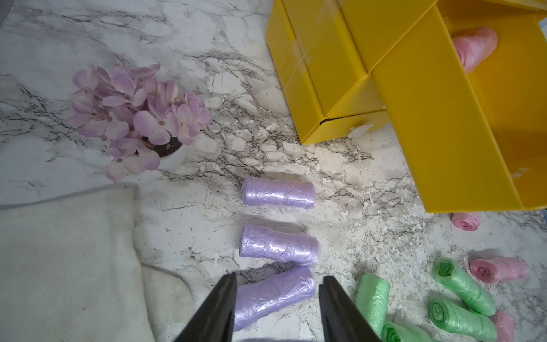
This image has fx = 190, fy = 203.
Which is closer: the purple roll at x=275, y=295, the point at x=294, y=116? the purple roll at x=275, y=295
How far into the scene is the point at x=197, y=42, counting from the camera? approximately 30.9cm
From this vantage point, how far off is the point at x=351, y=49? approximately 19.0cm
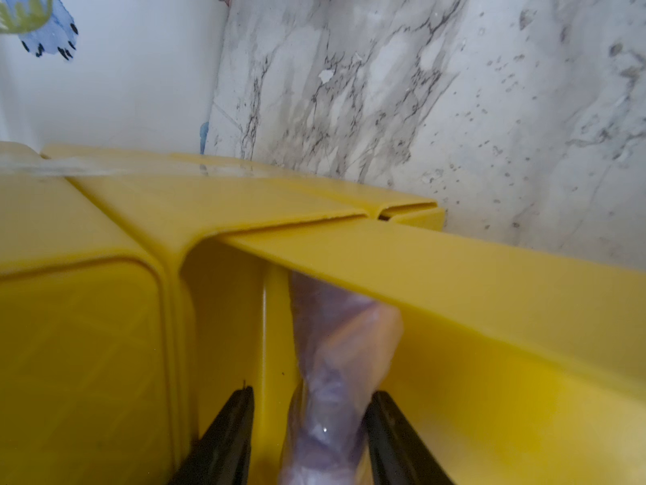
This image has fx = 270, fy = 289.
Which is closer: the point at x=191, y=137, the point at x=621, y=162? the point at x=621, y=162
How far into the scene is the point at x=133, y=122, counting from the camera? approximately 25.7cm
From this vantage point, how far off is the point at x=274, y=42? approximately 22.1cm
